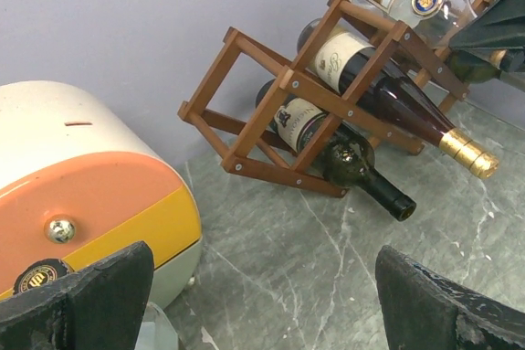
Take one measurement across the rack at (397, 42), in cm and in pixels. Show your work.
Physical span: about 23.4 cm
Edges: (272, 182), (377, 14)
Span in the image = sqrt((377 - 272)^2 + (182 - 14)^2) = 198 px
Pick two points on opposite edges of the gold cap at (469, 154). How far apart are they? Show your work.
Physical span: about 6.6 cm
Edges: (444, 135), (493, 172)
Span in the image = sqrt((493 - 444)^2 + (172 - 135)^2) = 61 px
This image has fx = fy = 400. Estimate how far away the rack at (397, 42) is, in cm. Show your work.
Depth = focal length * physical span / span in the image = 400 * 23.4 / 198 = 47.3 cm
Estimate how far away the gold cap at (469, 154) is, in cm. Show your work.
Depth = focal length * physical span / span in the image = 400 * 6.6 / 61 = 43.3 cm
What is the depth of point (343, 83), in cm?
51.7
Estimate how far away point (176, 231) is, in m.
0.402
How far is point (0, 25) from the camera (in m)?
0.412
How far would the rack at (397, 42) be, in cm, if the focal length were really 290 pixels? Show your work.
Depth = focal length * physical span / span in the image = 290 * 23.4 / 198 = 34.3 cm
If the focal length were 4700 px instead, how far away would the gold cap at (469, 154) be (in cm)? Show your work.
Depth = focal length * physical span / span in the image = 4700 * 6.6 / 61 = 508.5 cm
